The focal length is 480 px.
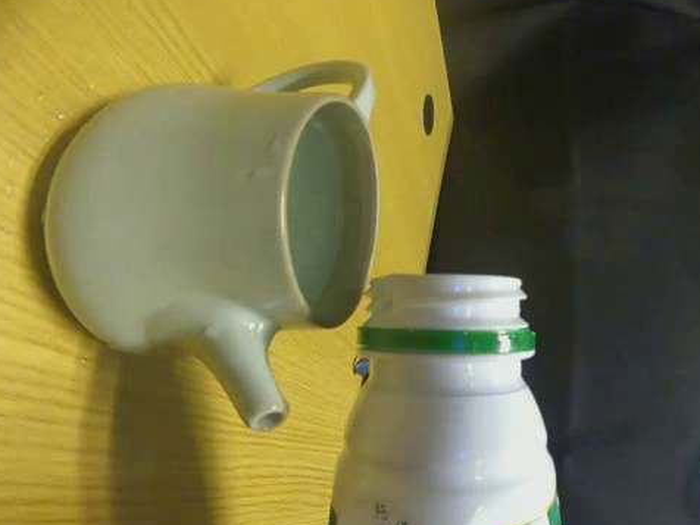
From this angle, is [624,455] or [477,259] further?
[477,259]

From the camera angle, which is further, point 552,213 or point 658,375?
point 552,213

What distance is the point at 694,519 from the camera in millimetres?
289

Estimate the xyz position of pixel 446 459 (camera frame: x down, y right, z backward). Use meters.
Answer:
(0.039, 0.016, -0.073)

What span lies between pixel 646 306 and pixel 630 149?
0.250m

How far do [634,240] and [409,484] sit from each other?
50.0cm

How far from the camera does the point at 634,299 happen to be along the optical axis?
0.428 m

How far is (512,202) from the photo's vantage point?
539 millimetres

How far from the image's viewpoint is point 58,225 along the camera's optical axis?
0.082m

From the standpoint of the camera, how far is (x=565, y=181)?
0.530 m

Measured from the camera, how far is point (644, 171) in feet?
1.643

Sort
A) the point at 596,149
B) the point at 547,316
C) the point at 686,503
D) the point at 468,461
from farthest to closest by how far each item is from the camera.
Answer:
the point at 596,149 > the point at 547,316 > the point at 686,503 > the point at 468,461

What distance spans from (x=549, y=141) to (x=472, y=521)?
587 mm

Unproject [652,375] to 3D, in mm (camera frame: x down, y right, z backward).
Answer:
(115, 299, -382)

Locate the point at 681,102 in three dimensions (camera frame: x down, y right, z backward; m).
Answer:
(-0.301, 0.438, -0.517)

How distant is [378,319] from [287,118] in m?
0.047

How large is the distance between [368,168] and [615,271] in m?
0.441

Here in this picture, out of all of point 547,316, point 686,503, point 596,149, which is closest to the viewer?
point 686,503

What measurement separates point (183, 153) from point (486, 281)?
0.062 metres

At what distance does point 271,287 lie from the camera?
0.249ft

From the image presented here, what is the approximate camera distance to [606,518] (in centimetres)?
32.7

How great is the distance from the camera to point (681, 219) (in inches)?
17.81

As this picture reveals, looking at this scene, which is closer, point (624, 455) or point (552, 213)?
point (624, 455)
